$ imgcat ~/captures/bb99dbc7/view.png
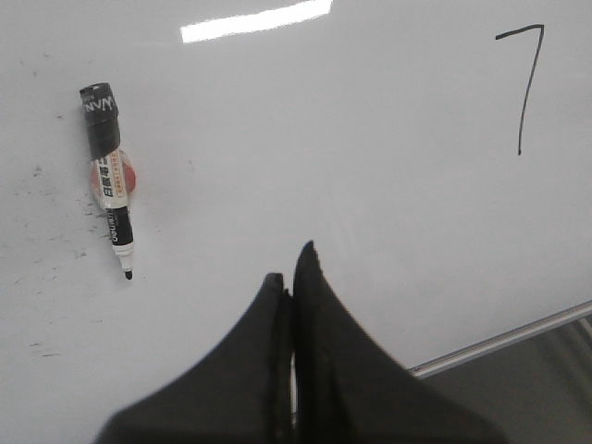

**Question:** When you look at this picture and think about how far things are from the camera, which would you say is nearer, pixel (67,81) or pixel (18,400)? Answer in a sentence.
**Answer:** Pixel (67,81) is nearer.

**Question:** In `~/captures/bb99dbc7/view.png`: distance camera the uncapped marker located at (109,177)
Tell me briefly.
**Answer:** 30.4cm, roughly.

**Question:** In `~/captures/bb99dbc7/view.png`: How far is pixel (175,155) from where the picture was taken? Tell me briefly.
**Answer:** 33.7cm, roughly.

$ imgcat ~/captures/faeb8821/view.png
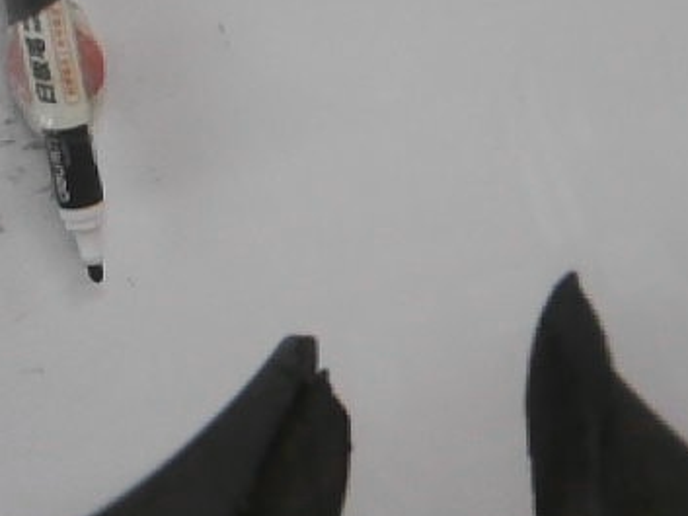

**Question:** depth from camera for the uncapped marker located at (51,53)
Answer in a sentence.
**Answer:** Its depth is about 30.4cm.

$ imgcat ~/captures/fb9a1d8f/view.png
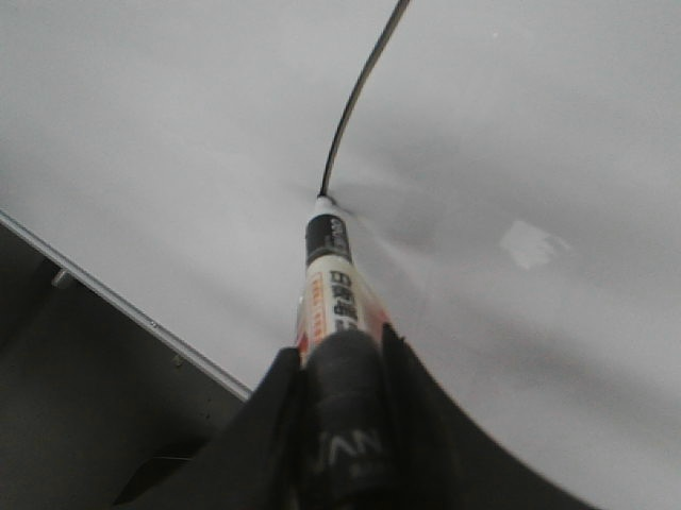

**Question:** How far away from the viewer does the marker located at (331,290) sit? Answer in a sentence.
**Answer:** The marker located at (331,290) sits about 13.8cm away.

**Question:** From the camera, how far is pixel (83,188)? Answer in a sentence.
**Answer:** The camera is 33.5cm from pixel (83,188).

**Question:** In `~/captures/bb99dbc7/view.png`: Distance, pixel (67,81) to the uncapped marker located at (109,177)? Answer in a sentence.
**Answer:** My estimate is 6.8cm.

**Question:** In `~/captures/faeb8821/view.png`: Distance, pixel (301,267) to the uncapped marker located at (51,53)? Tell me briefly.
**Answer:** About 12.3cm apart.

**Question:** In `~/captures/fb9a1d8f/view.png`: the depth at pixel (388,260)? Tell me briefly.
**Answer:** About 22.0cm from the camera.

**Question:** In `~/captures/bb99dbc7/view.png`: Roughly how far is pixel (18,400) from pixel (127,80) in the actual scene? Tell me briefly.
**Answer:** Straight line: 25.7cm.

